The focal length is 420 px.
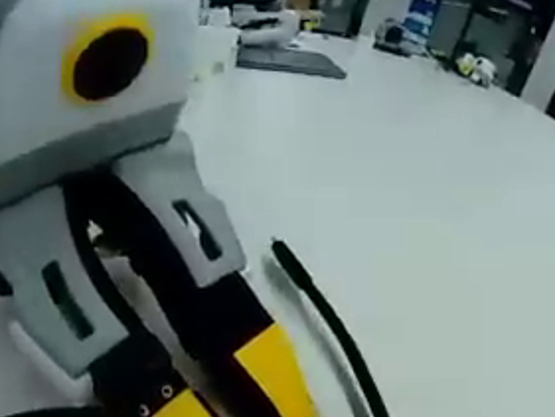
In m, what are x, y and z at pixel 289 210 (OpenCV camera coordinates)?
(0.008, 0.001, 0.281)

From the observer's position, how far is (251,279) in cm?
21.4

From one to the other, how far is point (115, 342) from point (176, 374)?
0.070ft

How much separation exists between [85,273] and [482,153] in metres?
0.50

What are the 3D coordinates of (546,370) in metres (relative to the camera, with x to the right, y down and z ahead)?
(0.138, 0.080, 0.170)

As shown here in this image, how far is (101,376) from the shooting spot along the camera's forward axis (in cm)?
10.8

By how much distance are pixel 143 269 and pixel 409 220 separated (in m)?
0.20

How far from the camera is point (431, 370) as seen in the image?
6.56 inches

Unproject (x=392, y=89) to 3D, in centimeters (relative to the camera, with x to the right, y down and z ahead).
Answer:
(19.7, -23.1, 75.1)

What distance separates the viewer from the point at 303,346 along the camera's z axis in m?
0.17

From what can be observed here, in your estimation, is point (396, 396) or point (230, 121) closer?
point (396, 396)

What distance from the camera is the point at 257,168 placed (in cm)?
33.6

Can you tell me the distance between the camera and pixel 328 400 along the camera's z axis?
0.15m

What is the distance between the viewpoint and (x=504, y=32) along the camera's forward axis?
15.273ft

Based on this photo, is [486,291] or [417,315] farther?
[486,291]

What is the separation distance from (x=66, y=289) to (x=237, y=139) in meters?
0.29

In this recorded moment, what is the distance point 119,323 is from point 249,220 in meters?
0.15

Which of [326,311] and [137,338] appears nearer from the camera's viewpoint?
[137,338]

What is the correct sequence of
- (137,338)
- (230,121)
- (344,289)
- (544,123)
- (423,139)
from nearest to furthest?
1. (137,338)
2. (344,289)
3. (230,121)
4. (423,139)
5. (544,123)

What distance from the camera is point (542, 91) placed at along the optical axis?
2670 mm

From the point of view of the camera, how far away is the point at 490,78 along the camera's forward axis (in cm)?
123.4

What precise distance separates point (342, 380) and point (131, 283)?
11.6 cm

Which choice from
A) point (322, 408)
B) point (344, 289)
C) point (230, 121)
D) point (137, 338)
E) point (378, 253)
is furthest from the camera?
point (230, 121)
